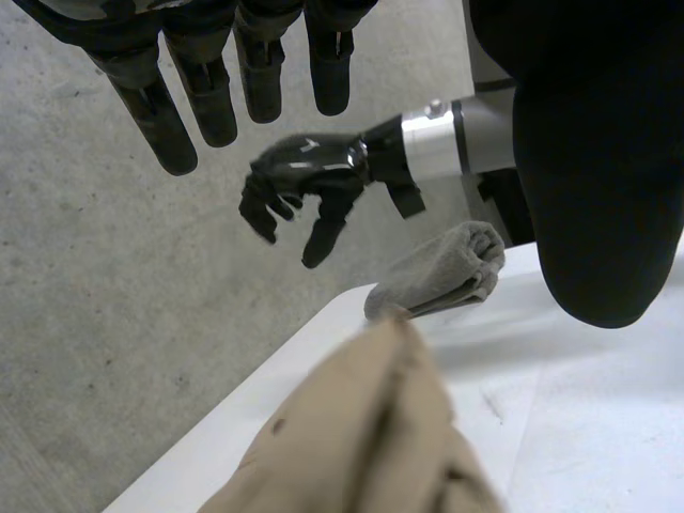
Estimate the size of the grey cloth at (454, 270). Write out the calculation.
Actual size ≈ 24.2 cm
Edge pixels: (366, 315), (503, 246)
Size in pixels = √((503 − 366)² + (315 − 246)²) = 153 px
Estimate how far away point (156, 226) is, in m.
0.72
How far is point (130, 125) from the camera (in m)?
0.73
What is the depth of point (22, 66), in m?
0.63
